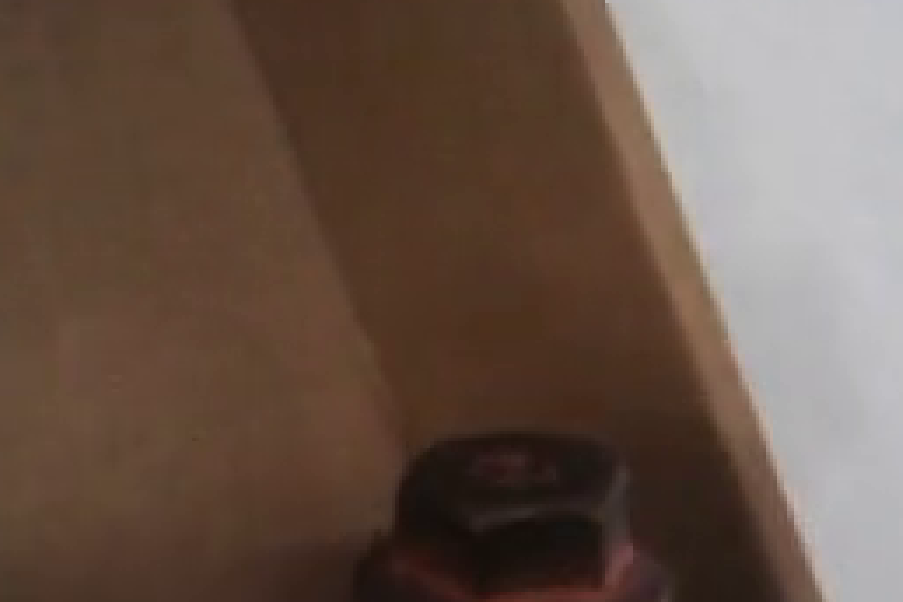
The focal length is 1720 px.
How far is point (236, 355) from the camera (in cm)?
17.1
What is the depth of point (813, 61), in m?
0.217
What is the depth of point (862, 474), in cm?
20.8
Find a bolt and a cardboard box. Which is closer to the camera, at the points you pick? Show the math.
Bolt: pixel (512, 554), depth ~ 10.1 cm
Cardboard box: pixel (8, 96), depth ~ 16.5 cm
Compare the depths: 10.1 < 16.5
Closer to the camera: bolt
